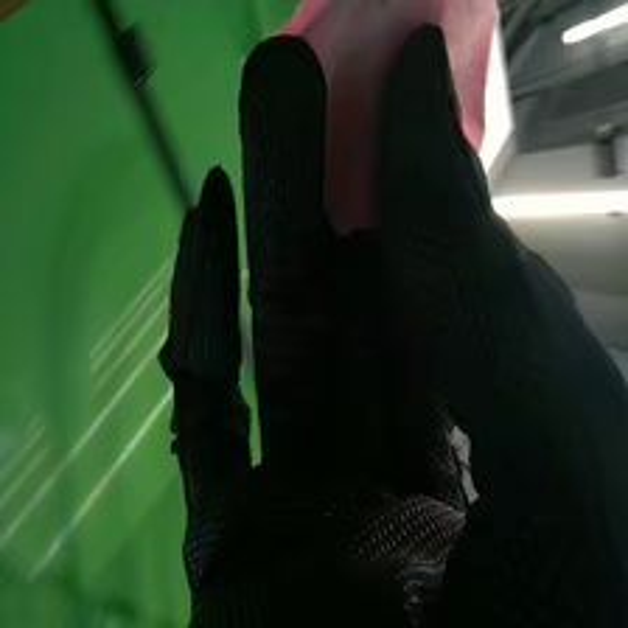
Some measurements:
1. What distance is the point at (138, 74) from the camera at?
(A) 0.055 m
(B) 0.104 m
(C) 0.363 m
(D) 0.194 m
C
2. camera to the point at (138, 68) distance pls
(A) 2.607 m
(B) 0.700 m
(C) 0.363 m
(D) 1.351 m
C
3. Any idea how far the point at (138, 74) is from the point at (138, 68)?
0.003 m
